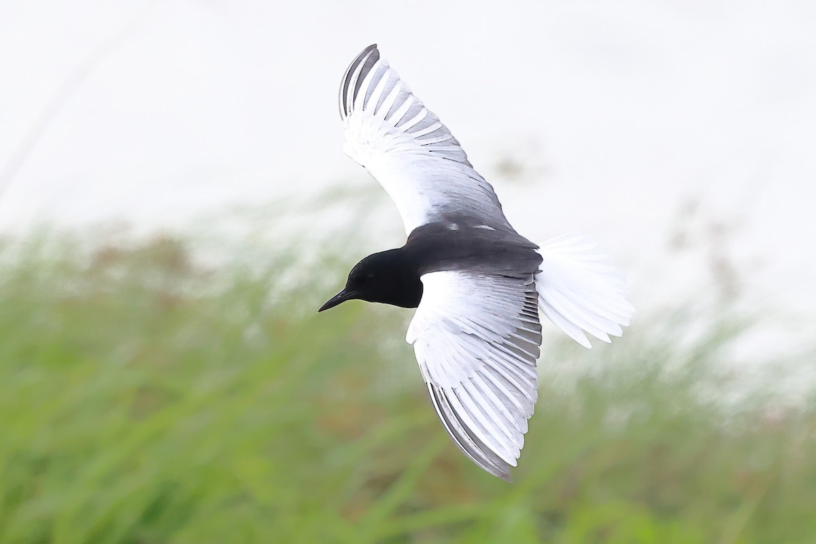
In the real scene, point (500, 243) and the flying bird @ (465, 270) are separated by 4cm, point to point.
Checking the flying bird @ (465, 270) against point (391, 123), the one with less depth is the flying bird @ (465, 270).
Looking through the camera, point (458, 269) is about 122cm away.
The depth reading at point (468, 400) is 118cm.
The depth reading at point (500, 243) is 125cm.
